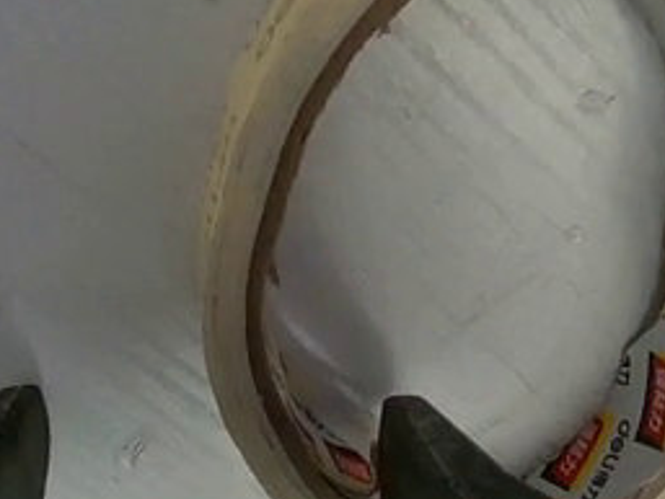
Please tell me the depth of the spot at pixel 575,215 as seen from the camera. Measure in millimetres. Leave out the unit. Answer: 147
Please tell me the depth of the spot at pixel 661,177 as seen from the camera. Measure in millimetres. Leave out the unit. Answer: 146
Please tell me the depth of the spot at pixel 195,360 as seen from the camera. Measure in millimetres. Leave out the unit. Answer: 148
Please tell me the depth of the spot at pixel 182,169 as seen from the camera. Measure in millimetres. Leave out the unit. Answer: 134
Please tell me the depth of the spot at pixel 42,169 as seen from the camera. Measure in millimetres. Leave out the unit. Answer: 131
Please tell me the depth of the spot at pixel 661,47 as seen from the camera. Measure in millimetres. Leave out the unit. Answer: 137
